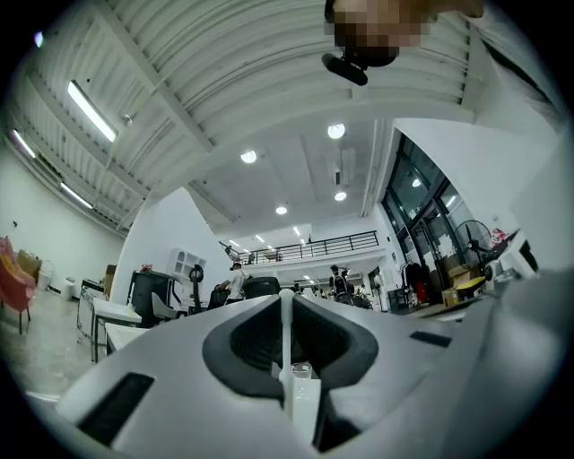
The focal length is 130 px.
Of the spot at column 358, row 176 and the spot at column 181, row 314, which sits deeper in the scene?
spot at column 358, row 176
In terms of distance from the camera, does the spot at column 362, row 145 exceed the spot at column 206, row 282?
Yes
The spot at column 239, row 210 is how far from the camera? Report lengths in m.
7.68
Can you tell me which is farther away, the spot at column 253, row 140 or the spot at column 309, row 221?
spot at column 309, row 221
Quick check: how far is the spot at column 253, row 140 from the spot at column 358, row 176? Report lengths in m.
5.67
